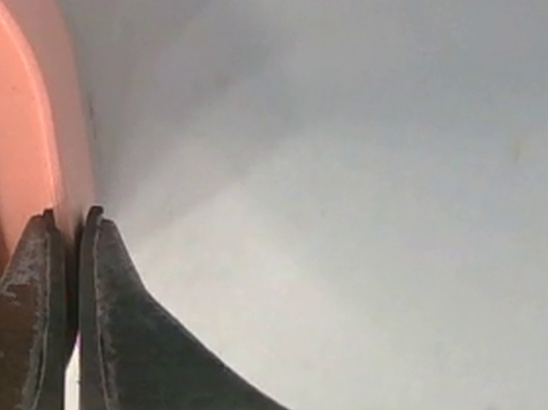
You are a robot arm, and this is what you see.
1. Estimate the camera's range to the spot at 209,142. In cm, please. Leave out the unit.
17.0
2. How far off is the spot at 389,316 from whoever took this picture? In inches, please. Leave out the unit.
7.4
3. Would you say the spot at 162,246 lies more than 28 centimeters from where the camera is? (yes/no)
No
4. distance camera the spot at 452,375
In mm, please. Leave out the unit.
193
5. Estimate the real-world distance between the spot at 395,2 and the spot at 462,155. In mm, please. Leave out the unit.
33
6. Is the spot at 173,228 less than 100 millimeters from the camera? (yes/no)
No
